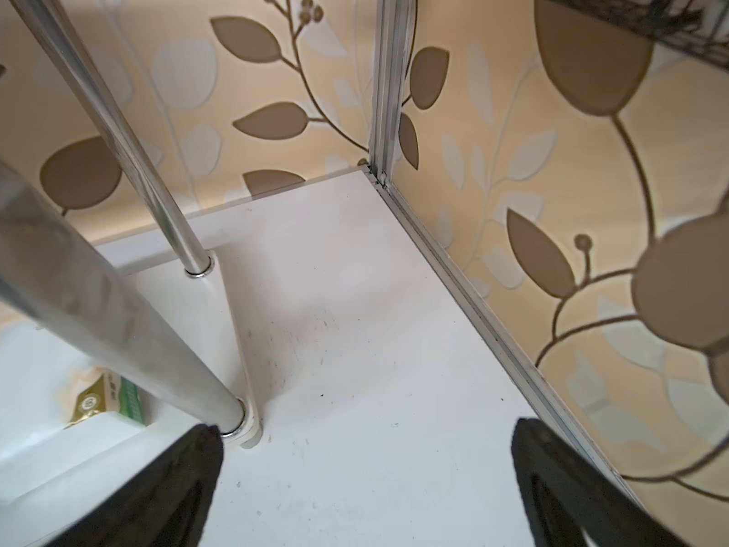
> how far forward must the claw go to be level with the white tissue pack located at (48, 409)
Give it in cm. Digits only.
7.2
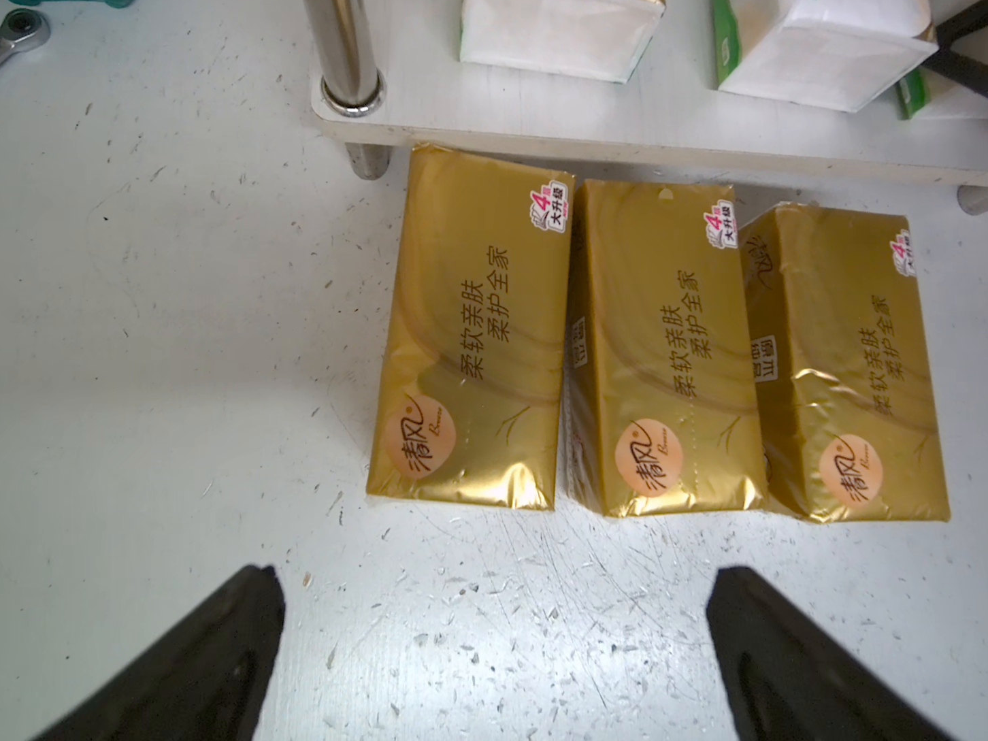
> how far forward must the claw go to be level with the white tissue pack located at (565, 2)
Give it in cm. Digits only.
17.7
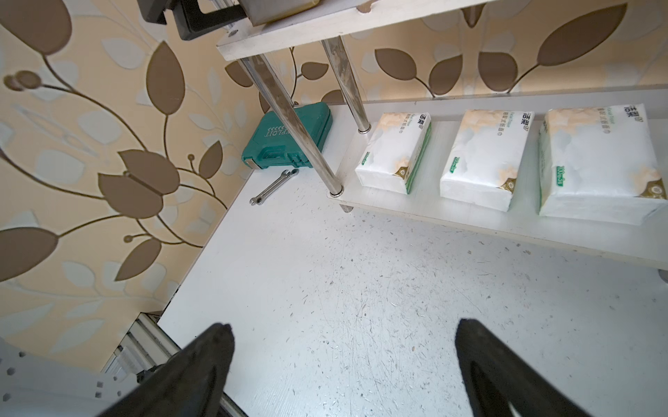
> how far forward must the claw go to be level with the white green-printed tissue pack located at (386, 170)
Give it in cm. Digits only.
29.2
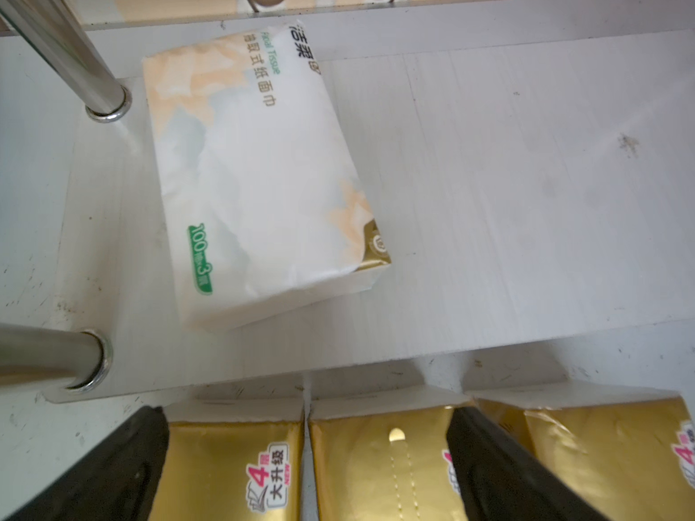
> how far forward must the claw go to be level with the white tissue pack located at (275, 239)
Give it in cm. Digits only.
4.6
